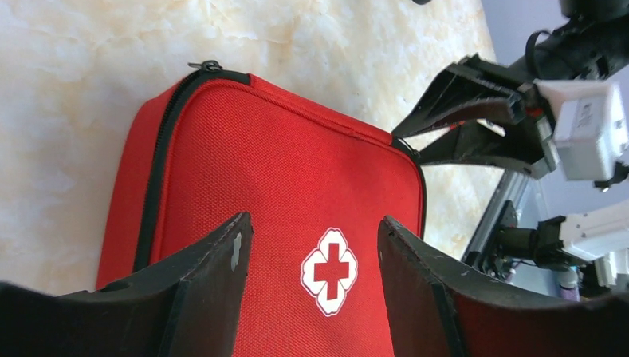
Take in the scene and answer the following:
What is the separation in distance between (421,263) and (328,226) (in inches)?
6.19

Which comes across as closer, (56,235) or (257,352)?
(257,352)

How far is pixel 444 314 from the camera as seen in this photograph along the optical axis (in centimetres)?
7.3

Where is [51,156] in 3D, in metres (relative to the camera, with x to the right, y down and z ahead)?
(-0.169, -0.014, 0.218)

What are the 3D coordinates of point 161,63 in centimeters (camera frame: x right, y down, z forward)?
(-11.9, -8.9, 26.6)

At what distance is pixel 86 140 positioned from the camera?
0.759ft

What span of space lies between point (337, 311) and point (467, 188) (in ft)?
1.55

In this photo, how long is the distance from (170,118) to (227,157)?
3.7cm

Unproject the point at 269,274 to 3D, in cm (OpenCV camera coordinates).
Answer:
(-2.7, 5.7, 20.6)

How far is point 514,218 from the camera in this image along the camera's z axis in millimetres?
754

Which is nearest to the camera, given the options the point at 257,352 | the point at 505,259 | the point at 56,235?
the point at 257,352

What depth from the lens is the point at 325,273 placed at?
24.0 centimetres

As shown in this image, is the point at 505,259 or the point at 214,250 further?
the point at 505,259

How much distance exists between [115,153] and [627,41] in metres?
0.39

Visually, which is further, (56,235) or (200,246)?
(56,235)

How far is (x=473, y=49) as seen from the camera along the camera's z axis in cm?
66.2

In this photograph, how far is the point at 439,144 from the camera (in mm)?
354

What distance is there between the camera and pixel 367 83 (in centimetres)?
43.8

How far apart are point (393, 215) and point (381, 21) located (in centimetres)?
28.7

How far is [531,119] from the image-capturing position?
259 millimetres

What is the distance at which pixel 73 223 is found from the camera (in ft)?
0.74

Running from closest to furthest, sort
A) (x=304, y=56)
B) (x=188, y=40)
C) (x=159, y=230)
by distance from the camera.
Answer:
(x=159, y=230)
(x=188, y=40)
(x=304, y=56)

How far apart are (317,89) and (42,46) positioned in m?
0.24
